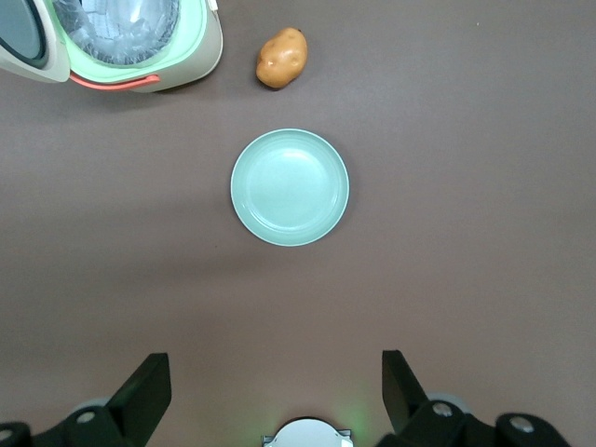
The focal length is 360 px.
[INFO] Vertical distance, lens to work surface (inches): 24.8
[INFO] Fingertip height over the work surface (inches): 19.4
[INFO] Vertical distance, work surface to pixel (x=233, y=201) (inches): 0.8
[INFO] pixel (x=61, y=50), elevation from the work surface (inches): 7.1
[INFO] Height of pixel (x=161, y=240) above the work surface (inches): 0.0
